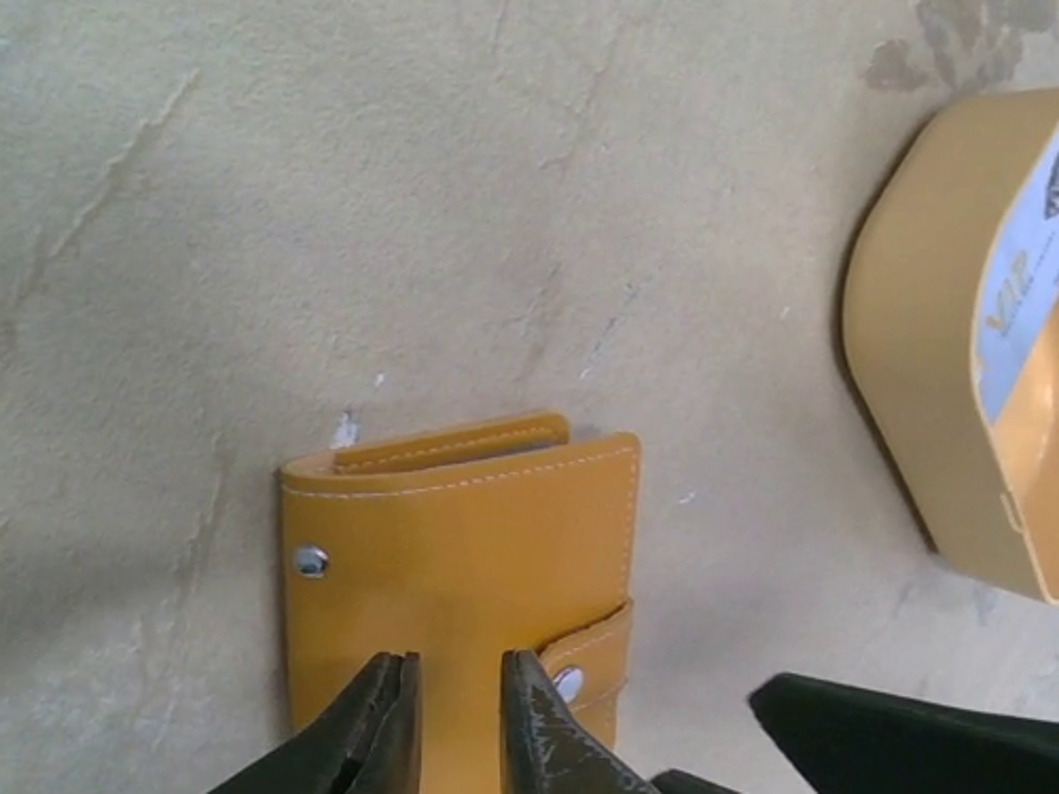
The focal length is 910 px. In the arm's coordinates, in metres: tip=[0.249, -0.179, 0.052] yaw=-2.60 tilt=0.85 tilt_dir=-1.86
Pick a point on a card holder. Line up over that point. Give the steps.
Card holder: at (458, 528)
Spot straight below the gripper: (371, 619)
Offset right in the picture ≈ 0.017 m
Offset up in the picture ≈ 0.015 m
Picture right, in the arm's axes = (cos(yaw), sin(yaw)) = (cos(-2.60), sin(-2.60)) = (-0.857, -0.516)
Picture up, in the arm's axes = (-sin(yaw), cos(yaw)) = (0.516, -0.857)
Move = offset right * picture right + offset up * picture up = 0.017 * (-0.857, -0.516) + 0.015 * (0.516, -0.857) = (-0.007, -0.022) m
Goal = tip + move = (0.249, -0.179) + (-0.007, -0.022) = (0.242, -0.201) m
Length of the move = sqrt((-0.007)^2 + (-0.022)^2) = 0.023 m
Already lined up (within 0.02 m)? 0.023 >= 0.02, so no
